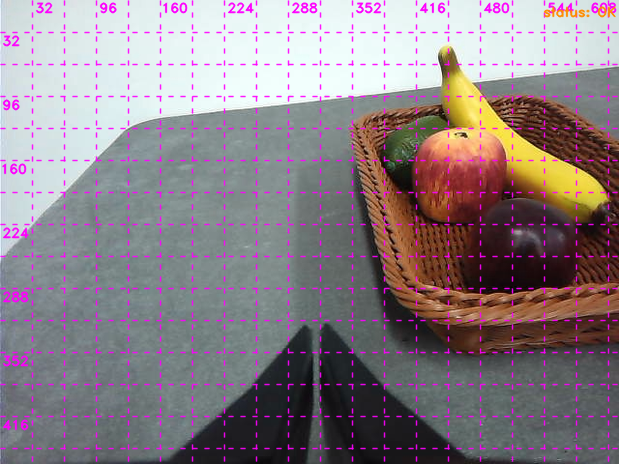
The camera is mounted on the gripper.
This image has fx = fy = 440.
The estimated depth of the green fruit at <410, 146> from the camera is 0.37 metres.
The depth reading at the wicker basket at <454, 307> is 0.21 metres.
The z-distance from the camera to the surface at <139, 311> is 0.31 metres.
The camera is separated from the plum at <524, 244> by 0.24 metres.
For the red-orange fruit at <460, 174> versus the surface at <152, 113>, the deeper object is the surface at <152, 113>.
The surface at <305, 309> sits 0.30 metres from the camera.
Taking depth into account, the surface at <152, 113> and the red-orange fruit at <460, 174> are 0.55 metres apart.
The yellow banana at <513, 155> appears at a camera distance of 0.35 metres.
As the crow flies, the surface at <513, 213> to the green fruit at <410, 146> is 0.14 metres.
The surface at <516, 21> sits 0.66 metres from the camera.
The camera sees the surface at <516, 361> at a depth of 0.25 metres.
